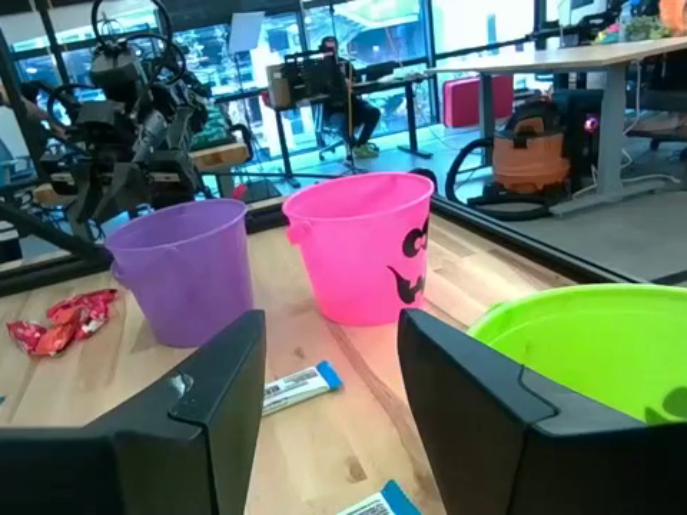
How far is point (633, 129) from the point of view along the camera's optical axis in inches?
122.45

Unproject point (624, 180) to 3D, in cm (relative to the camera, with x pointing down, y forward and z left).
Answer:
(-46.7, 299.0, -170.7)

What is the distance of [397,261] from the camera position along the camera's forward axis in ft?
1.38

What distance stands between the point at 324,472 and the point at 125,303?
392mm

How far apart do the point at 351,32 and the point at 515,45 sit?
5.171 feet

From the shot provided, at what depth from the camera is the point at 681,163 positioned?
3.15 meters

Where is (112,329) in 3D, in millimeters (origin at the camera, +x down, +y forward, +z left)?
(83, 510, 265)

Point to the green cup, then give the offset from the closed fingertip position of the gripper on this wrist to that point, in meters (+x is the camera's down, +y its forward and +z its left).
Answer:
[619, 351], offset (0.028, 0.132, -0.135)

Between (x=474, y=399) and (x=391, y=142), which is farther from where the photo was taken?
(x=391, y=142)

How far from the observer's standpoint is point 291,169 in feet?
13.56

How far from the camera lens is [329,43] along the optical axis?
4082 millimetres

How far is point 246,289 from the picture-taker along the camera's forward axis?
47.2 cm

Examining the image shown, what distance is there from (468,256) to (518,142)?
2706 mm

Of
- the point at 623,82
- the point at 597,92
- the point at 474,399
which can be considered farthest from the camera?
the point at 597,92

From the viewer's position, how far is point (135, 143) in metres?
0.53

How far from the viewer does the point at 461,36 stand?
4.61m

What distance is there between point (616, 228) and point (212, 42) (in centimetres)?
329.5

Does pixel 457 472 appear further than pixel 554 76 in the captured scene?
No
